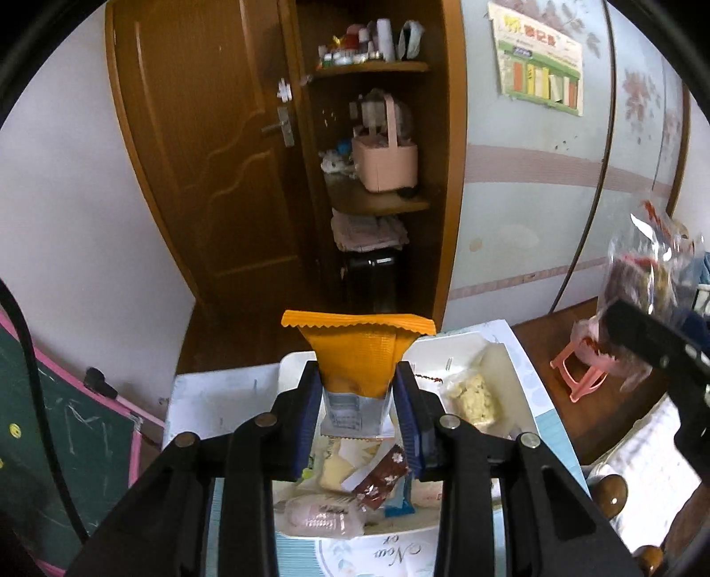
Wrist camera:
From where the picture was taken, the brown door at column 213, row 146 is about 0.958 meters away.
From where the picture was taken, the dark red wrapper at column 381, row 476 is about 0.254 meters away.
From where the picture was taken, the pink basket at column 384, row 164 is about 0.736 meters away.
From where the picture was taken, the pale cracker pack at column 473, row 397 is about 0.338 meters away.
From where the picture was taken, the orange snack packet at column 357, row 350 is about 0.097 meters away.
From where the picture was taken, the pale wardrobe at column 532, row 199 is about 0.719 meters away.
